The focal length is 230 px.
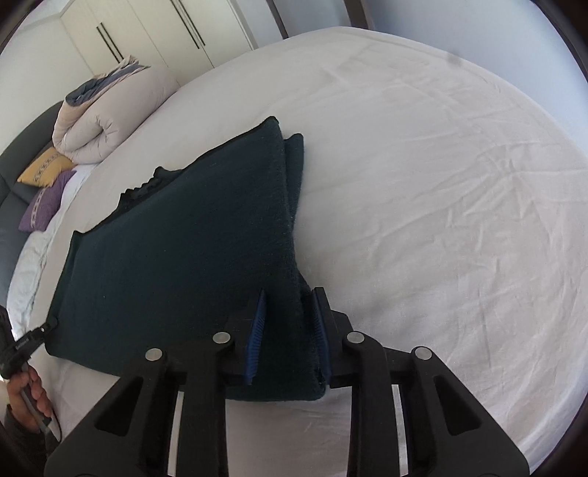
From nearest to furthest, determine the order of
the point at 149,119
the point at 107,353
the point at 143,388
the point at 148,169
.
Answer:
the point at 143,388
the point at 107,353
the point at 148,169
the point at 149,119

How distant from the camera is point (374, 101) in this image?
9.51 inches

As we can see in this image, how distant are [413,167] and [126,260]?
0.977 feet

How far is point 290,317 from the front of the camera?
0.118m

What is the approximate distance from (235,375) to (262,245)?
0.096 metres

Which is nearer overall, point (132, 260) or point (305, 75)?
point (132, 260)

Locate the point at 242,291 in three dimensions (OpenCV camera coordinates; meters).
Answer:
(-0.028, 0.033, 0.137)

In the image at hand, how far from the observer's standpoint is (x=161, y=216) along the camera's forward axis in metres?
0.212

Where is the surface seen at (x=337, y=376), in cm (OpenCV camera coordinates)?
(1.6, 4.3, 6.1)

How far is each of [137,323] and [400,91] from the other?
40.5cm

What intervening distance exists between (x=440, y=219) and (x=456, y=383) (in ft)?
0.388

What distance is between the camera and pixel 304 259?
0.159 meters

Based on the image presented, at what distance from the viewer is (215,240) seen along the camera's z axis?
6.56 inches

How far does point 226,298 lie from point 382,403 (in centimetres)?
11.3

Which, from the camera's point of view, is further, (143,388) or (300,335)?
(300,335)

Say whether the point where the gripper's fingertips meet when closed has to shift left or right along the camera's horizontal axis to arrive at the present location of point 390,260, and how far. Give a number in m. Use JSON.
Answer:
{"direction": "right", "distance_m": 0.065}

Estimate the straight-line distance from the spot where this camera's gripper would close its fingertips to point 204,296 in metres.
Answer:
0.061

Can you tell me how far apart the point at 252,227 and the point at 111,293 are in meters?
0.187

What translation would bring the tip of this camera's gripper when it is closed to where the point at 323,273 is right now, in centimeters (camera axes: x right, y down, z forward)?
(2.3, -1.4, 1.9)

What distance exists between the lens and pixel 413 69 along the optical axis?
26.5cm

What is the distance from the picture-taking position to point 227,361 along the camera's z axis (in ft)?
0.216

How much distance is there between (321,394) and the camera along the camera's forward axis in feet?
0.336

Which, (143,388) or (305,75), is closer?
(143,388)

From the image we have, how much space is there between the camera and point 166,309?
0.505ft

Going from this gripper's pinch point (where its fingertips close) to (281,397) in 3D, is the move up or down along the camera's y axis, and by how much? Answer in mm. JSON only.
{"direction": "down", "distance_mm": 51}

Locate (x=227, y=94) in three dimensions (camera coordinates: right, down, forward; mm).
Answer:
(-154, -372, 486)

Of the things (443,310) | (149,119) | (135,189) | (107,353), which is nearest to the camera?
(443,310)
